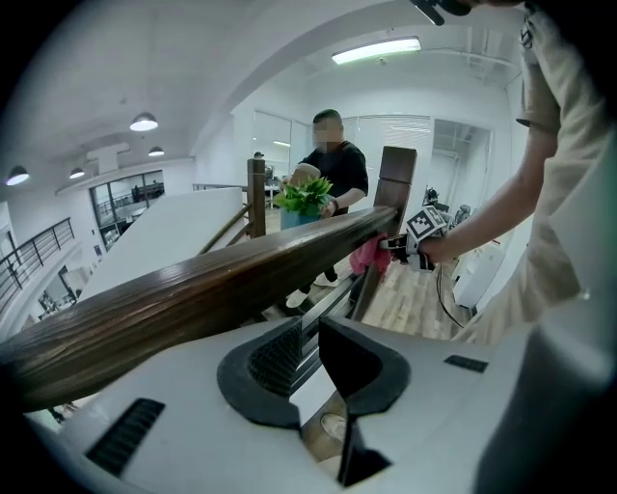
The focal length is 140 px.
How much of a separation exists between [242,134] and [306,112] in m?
1.660

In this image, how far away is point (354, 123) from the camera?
7.455ft

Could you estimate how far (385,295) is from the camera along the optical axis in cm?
158.8

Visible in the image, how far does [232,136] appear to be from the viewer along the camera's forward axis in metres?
1.997

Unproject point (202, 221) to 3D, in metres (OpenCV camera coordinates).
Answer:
(-1.128, -0.254, 1.313)

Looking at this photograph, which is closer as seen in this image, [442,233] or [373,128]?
[442,233]

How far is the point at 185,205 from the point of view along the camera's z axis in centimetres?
113.7

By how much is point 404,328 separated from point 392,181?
1335 mm

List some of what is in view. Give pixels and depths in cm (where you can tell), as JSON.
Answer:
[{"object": "green plant", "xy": [303, 196]}, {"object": "person", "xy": [332, 170], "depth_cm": 92.3}]

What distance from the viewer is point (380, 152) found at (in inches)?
86.68

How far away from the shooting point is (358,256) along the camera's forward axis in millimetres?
453

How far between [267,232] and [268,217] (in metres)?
1.188

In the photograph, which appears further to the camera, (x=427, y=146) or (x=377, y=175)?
(x=377, y=175)

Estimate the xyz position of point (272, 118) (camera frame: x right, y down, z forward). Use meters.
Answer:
(-0.792, -2.607, 2.373)

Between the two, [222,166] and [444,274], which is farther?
[222,166]

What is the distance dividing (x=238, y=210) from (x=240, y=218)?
0.325 ft

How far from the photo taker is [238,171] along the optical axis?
2.279 m

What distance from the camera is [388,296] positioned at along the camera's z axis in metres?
1.576
